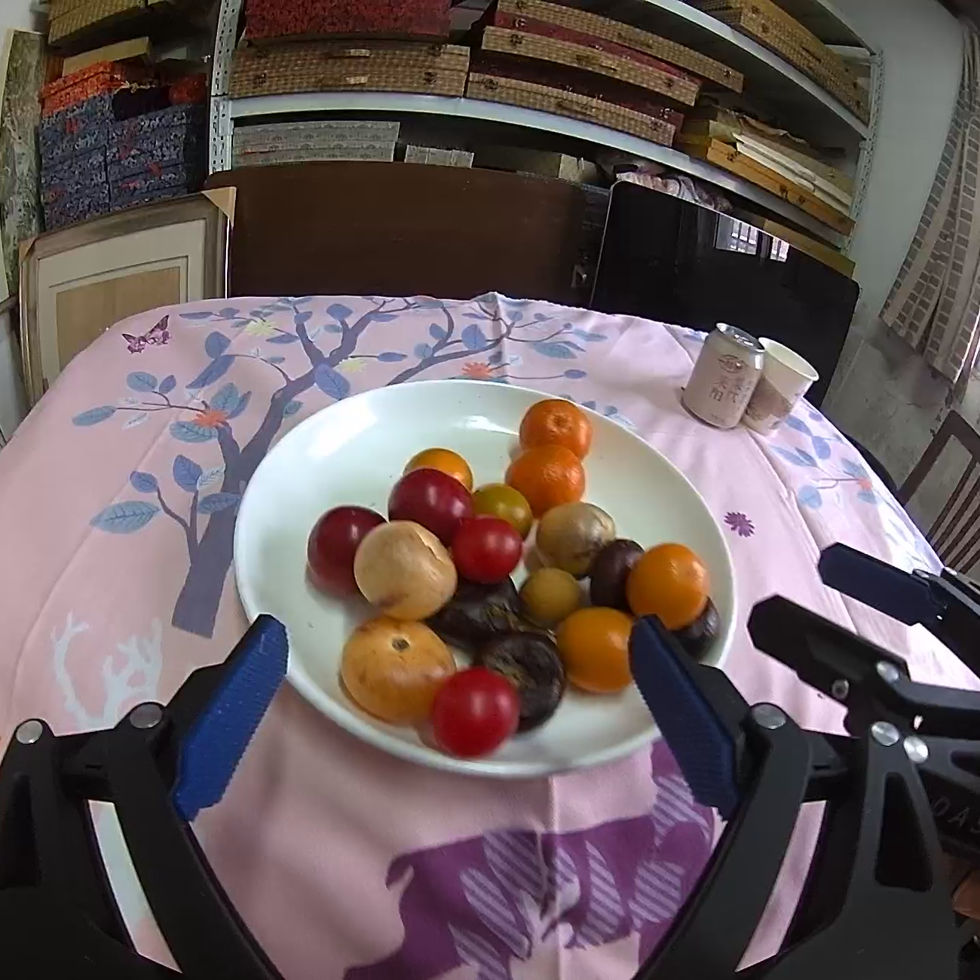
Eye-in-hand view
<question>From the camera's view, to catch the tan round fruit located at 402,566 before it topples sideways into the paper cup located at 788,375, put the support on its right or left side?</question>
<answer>right</answer>
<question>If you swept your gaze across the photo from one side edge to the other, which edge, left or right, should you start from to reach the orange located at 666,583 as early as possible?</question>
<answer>right</answer>
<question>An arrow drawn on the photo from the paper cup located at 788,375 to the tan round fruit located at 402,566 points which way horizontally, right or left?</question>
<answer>left</answer>
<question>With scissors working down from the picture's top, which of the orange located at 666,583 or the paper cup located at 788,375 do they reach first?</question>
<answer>the paper cup</answer>
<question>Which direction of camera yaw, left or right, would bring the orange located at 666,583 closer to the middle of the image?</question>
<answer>right</answer>
